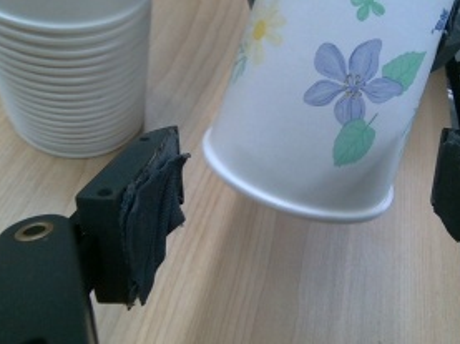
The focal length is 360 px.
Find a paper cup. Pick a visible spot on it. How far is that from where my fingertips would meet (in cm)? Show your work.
Where the fingertips would meet: pixel (302, 168), depth ~ 11.4 cm
Paper cup: pixel (304, 138), depth ~ 9.8 cm
Forward = object depth - fingertip depth = 9.8 - 11.4 = -1.6 cm
Right of the fingertips ~ -0.1 cm
Down from the fingertips ~ -0.9 cm
Straight-line distance = sqrt(forward**2 + right**2 + down**2) = sqrt((-1.6)**2 + (-0.1)**2 + (-0.9)**2) = 1.8 cm
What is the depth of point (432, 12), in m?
0.093
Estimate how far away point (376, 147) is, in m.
0.101
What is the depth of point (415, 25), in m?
0.092
